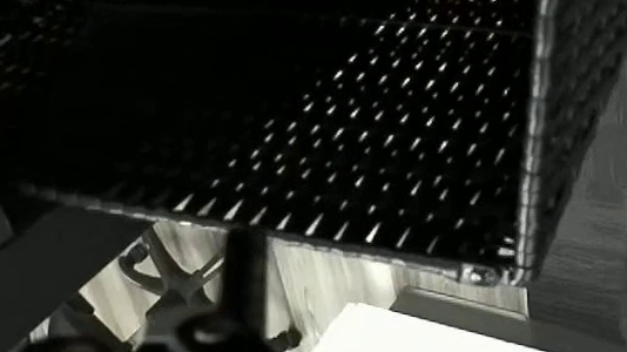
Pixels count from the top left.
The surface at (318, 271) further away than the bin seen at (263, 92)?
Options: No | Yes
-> Yes
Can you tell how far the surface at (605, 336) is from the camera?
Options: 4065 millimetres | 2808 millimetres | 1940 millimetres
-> 1940 millimetres
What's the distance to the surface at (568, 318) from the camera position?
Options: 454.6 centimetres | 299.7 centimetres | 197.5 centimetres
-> 197.5 centimetres
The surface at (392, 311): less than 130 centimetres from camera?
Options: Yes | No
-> No
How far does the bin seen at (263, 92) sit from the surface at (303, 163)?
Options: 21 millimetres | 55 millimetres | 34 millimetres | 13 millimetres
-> 55 millimetres
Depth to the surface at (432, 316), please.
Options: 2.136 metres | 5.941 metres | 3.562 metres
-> 2.136 metres
